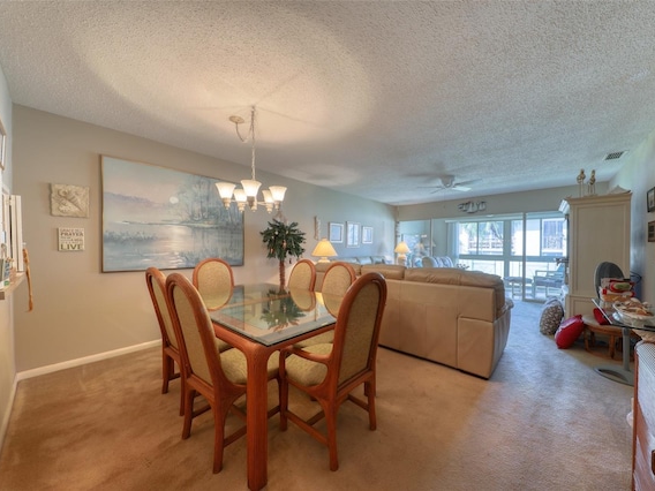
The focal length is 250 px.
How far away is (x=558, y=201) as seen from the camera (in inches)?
189

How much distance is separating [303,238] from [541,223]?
5.40 metres

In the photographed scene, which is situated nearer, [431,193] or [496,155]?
[496,155]

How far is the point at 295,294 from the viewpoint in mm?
2536

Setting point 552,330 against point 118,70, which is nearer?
point 118,70

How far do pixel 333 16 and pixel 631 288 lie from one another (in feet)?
11.2

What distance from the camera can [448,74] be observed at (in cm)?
173

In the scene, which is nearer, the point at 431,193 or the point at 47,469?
the point at 47,469

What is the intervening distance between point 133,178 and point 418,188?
4.70 m

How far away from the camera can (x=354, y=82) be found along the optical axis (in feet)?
6.13

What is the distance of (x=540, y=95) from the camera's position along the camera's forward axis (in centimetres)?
190

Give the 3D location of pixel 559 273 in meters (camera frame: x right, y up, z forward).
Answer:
(5.11, -0.62, 5.12)

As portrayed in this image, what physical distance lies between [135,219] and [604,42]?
4.20 m

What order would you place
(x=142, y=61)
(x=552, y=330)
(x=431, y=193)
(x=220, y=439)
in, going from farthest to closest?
(x=431, y=193), (x=552, y=330), (x=142, y=61), (x=220, y=439)

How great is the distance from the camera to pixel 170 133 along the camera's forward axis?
2.90 metres

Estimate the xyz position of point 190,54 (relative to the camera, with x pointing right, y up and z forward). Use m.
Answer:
(-0.86, 1.23, 1.68)

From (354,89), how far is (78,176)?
2817mm

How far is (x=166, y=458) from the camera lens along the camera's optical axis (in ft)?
4.88

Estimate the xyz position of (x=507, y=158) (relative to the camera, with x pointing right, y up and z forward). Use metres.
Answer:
(2.52, 1.21, 3.30)

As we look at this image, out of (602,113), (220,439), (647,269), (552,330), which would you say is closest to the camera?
(220,439)

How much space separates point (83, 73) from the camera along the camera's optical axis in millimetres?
1941

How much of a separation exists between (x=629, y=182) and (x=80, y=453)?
631cm

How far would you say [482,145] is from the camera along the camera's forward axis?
293 cm
